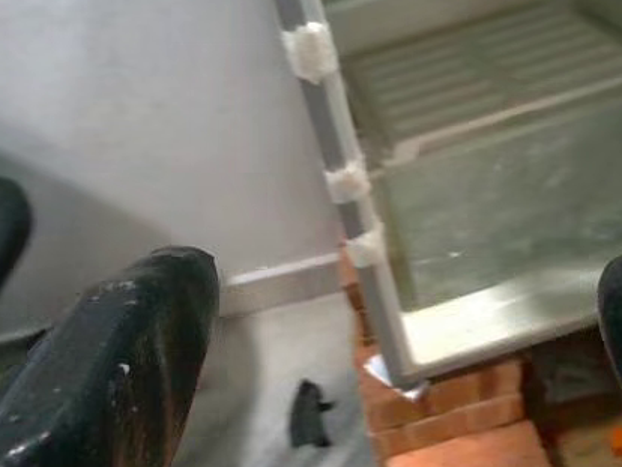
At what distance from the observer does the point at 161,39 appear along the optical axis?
89.6 centimetres

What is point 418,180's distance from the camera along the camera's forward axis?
0.654 m

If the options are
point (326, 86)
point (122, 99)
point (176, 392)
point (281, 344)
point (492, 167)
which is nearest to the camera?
point (176, 392)

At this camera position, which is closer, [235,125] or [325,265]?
[235,125]

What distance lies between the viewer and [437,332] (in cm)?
74.1

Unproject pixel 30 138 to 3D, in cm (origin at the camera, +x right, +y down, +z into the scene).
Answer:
(-42.4, -14.3, 97.0)

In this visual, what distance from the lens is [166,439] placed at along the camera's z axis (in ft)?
0.266

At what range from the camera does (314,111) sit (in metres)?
0.502

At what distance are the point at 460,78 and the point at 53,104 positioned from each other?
60.4cm

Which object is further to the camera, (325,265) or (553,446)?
(325,265)

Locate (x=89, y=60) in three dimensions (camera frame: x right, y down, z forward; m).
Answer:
(-0.316, -0.247, 0.910)

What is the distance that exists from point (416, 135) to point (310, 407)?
536 mm

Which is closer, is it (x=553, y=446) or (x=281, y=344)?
(x=553, y=446)

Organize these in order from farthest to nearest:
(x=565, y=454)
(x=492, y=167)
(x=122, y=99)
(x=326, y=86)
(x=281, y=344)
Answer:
(x=281, y=344) > (x=122, y=99) > (x=565, y=454) > (x=492, y=167) > (x=326, y=86)

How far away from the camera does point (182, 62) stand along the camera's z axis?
2.995 feet

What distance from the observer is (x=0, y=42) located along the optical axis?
0.897m

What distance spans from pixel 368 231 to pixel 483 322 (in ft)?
0.818

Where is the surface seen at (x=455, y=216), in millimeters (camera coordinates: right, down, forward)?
(169, -19, 705)

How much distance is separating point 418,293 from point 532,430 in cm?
24.9

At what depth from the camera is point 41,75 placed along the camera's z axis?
3.017ft

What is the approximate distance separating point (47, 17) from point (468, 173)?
62.3 cm

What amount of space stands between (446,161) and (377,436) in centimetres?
38.1

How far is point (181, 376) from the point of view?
8.7 cm
